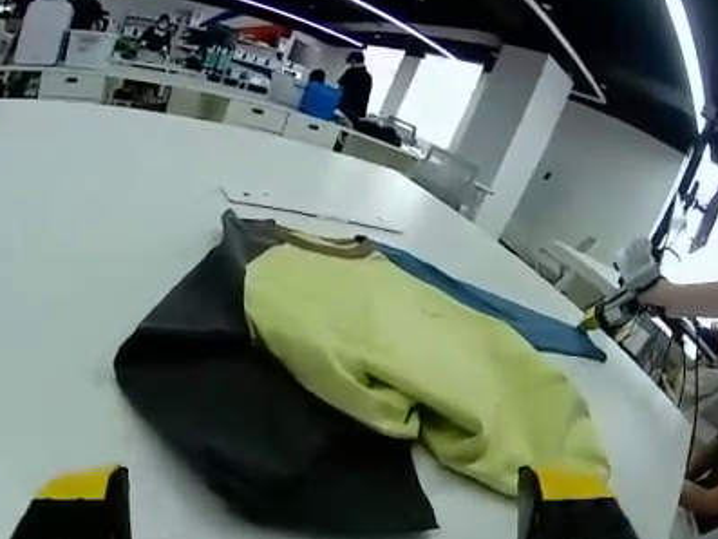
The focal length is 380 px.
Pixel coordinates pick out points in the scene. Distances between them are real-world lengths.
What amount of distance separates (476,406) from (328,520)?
12.6cm

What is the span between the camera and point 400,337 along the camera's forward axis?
299mm

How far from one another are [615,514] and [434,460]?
158mm

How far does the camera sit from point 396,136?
295.4cm

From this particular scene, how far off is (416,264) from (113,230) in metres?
0.350

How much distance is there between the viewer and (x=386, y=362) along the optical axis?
0.234 meters

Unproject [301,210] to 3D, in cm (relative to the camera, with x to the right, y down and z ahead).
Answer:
(-7.8, -8.2, 51.7)

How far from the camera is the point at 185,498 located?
128 mm

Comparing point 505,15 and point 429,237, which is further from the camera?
point 505,15

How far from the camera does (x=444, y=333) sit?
1.173 feet

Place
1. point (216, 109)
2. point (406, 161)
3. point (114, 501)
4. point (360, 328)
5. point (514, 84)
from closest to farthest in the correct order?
point (114, 501) → point (360, 328) → point (216, 109) → point (406, 161) → point (514, 84)

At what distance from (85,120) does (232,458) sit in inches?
29.25

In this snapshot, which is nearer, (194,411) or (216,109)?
(194,411)

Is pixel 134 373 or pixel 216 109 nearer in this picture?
pixel 134 373

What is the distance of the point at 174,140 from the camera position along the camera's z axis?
621 mm

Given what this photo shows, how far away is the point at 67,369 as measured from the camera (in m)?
0.151

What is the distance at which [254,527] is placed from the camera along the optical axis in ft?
0.430

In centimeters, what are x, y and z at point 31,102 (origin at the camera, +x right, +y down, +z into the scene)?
(-74.1, -42.9, 58.0)

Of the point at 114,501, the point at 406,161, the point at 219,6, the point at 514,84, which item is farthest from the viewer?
the point at 219,6

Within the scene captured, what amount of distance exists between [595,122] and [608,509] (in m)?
5.591

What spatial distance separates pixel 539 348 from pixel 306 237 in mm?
325

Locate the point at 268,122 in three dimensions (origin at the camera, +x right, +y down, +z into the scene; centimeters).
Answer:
(-55.1, -94.9, 225.6)

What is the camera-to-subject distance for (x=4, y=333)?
144mm
